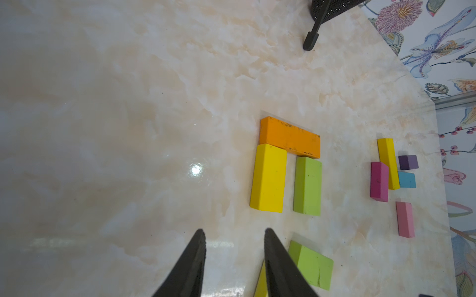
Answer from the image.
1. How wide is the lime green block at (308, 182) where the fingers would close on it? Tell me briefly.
Something like 0.033 m.
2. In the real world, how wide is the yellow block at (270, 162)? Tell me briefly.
Something like 0.033 m.
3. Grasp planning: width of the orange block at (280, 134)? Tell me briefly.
The orange block at (280, 134): about 0.029 m.
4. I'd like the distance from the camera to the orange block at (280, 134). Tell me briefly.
0.178 m.
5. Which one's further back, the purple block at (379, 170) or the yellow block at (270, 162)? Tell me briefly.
Probably the purple block.
